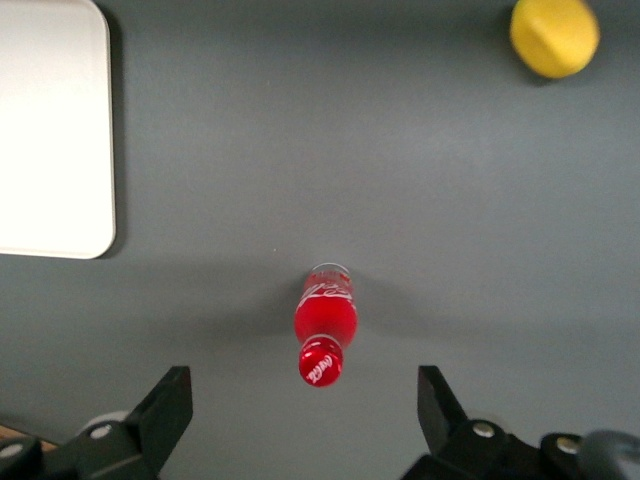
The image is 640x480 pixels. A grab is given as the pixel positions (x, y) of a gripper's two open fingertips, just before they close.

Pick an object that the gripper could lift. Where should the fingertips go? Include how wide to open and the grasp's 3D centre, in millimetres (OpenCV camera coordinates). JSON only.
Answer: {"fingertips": [[289, 339], [355, 341]], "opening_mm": 46, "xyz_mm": [-2, 70, 269]}

